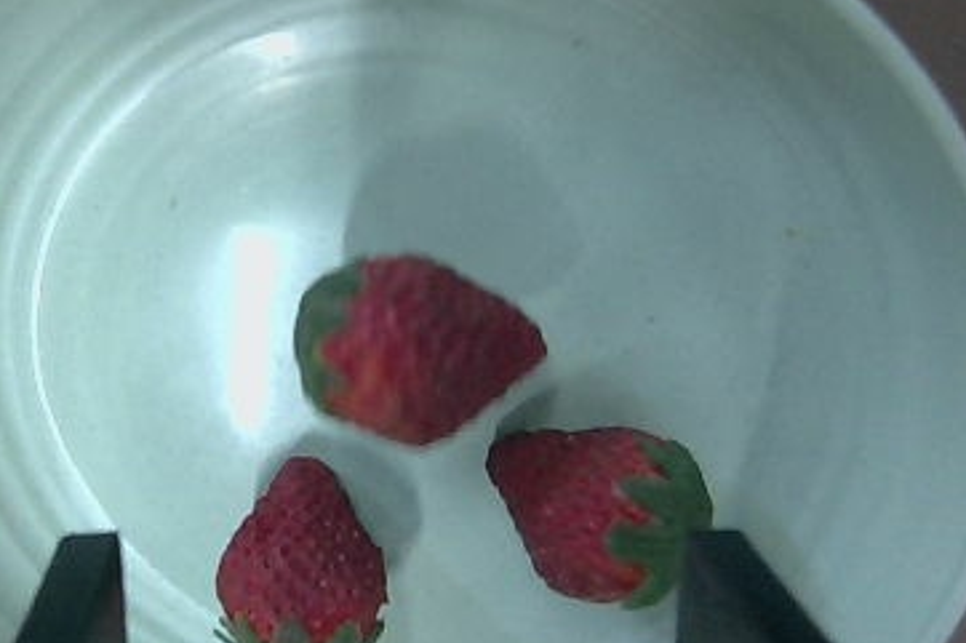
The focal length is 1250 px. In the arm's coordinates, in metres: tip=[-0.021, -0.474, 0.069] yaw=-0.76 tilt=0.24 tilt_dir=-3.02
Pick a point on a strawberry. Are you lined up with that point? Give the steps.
Strawberry: at (406, 345)
Going straight down, the gripper lands at: (433, 414)
Offset right in the picture ≈ -0.004 m
Offset up in the picture ≈ 0.011 m
Picture right, in the arm's axes = (cos(yaw), sin(yaw)) = (cos(-0.76), sin(-0.76)) = (0.725, -0.689)
Picture up, in the arm's axes = (-sin(yaw), cos(yaw)) = (0.689, 0.725)
Move = offset right * picture right + offset up * picture up = -0.004 * (0.725, -0.689) + 0.011 * (0.689, 0.725) = (0.005, 0.011) m
Target = tip + move = (-0.021, -0.474) + (0.005, 0.011) = (-0.016, -0.463) m
Length of the move = sqrt(0.005^2 + 0.011^2) = 0.012 m
Lined up (within 0.02 m)? 0.012 < 0.02, so yes
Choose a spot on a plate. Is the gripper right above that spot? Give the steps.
Plate: at (294, 49)
Going straight down, the gripper lands at: (433, 414)
Offset right in the picture ≈ -0.025 m
Offset up in the picture ≈ 0.055 m
Picture right, in the arm's axes = (cos(yaw), sin(yaw)) = (cos(-0.76), sin(-0.76)) = (0.725, -0.689)
Picture up, in the arm's axes = (-sin(yaw), cos(yaw)) = (0.689, 0.725)
Move = offset right * picture right + offset up * picture up = -0.025 * (0.725, -0.689) + 0.055 * (0.689, 0.725) = (0.020, 0.057) m
Target = tip + move = (-0.021, -0.474) + (0.020, 0.057) = (-0.001, -0.417) m
Length of the move = sqrt(0.020^2 + 0.057^2) = 0.060 m
Lined up (within 0.02 m)? 0.060 >= 0.02, so no
